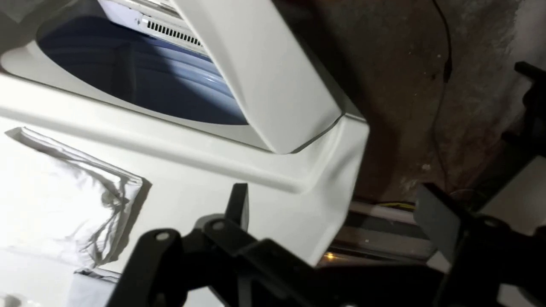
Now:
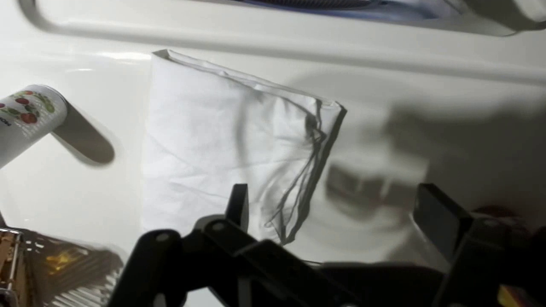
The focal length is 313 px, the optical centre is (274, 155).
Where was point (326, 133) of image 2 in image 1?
[129, 200]
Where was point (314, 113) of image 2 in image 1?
[117, 187]
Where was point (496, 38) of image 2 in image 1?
[259, 154]
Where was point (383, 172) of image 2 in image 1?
[180, 224]
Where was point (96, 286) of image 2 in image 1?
out of view
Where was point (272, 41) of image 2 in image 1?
[107, 130]
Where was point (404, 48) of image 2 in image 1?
[199, 150]
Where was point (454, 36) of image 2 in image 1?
[234, 148]
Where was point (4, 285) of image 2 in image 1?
out of view
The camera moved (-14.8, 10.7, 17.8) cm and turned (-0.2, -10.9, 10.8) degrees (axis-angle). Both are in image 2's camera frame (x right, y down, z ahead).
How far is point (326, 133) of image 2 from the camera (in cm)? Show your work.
Match in image 1: (129, 200)
Lens distortion: small
Corrected for the turn = (129, 200) rotated by (0.2, 10.9, -10.8) degrees = (206, 215)
Disparity in x = 206 − 326 = -120 px
Pixels from centre = 206 − 274 = -68 px
Depth = (focal length × move right − pixels from centre × move ahead) ÷ disparity = (313 × (-14.8) − (-68) × 17.8) ÷ (-120) = (-4632.4 − (-1210.4)) ÷ (-120) = -3422 ÷ (-120) = 28.5 cm
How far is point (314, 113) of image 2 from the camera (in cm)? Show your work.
Match in image 1: (117, 187)
Lens distortion: small
Corrected for the turn = (117, 187) rotated by (0.2, 10.9, -10.8) degrees = (193, 205)
Disparity in x = 193 − 314 = -121 px
Pixels from centre = 193 − 274 = -81 px
Depth = (focal length × move right − pixels from centre × move ahead) ÷ disparity = (313 × (-14.8) − (-81) × 17.8) ÷ (-121) = (-4632.4 − (-1441.8)) ÷ (-121) = -3190.6 ÷ (-121) = 26.4 cm
